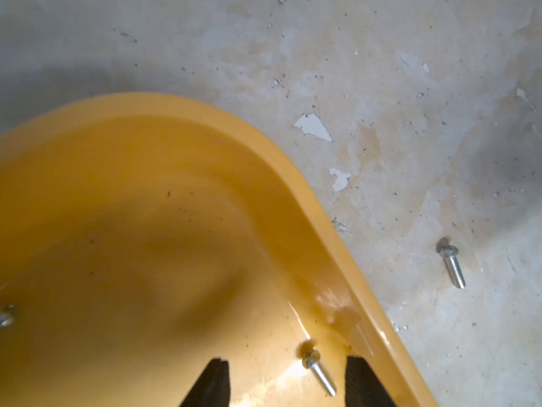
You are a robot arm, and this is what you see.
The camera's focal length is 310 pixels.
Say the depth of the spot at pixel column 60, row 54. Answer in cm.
about 14.3cm
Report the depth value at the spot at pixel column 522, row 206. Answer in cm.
about 17.3cm
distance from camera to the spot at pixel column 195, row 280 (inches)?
about 5.7in
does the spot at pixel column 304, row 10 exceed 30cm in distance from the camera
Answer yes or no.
no
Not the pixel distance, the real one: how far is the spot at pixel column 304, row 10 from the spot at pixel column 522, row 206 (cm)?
about 16.8cm
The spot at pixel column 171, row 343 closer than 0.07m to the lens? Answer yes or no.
no
